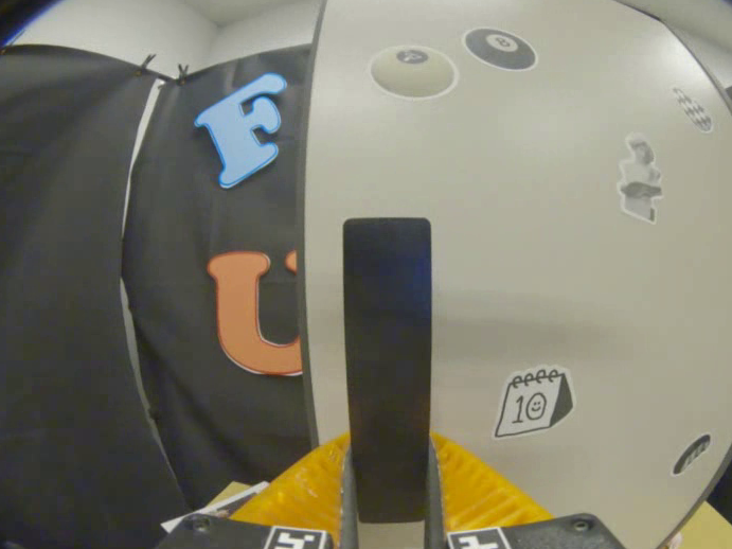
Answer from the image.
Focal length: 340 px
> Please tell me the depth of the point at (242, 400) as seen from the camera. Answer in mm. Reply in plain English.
The distance from the camera to the point at (242, 400) is 828 mm.
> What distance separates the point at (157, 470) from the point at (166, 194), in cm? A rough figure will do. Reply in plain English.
In the real scene, the point at (157, 470) and the point at (166, 194) are separated by 101 cm, point to point.
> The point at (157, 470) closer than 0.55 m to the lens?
no
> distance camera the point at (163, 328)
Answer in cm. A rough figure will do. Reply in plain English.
The camera sees the point at (163, 328) at a depth of 86 cm.
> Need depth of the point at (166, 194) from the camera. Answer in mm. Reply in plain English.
From where the picture was taken, the point at (166, 194) is about 884 mm away.
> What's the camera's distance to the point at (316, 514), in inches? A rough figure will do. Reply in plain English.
Measured from the camera, the point at (316, 514) is 3 in away.
